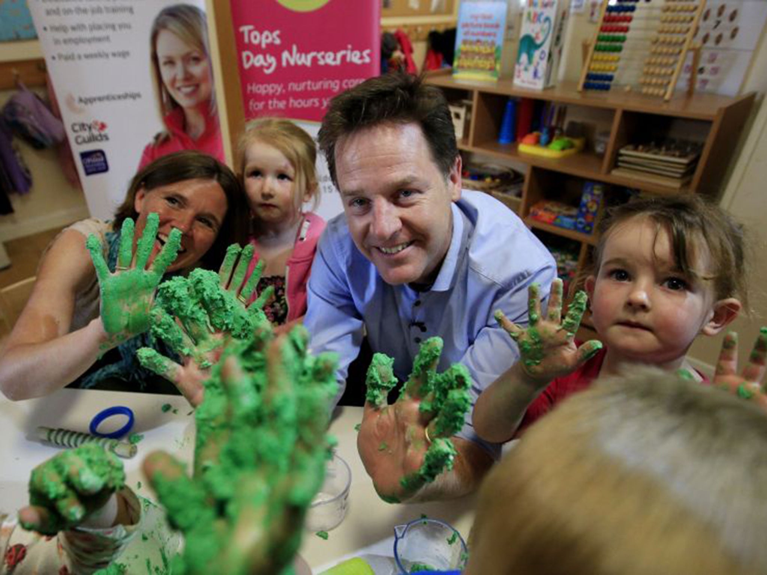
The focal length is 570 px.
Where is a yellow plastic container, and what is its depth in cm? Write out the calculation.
Position in the image: (552, 152)
Opposite edges: (519, 152), (583, 147)
Size in pixels = sqrt((583 - 519)^2 + (152 - 147)^2) = 64 px
Real size ≈ 20.1 cm
Distance = focal length * real size / size in pixels = 570 * 20.1 / 64 = 179.0 cm
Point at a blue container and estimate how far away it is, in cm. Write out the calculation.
Position in the image: (508, 122)
Opposite edges: (505, 142), (512, 98)
Size in pixels = sqrt((512 - 505)^2 + (142 - 98)^2) = 45 px
Real size ≈ 15.1 cm
Distance = focal length * real size / size in pixels = 570 * 15.1 / 45 = 191.3 cm
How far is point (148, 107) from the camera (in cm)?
159.4
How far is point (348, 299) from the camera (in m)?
1.06
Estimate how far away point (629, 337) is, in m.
0.81
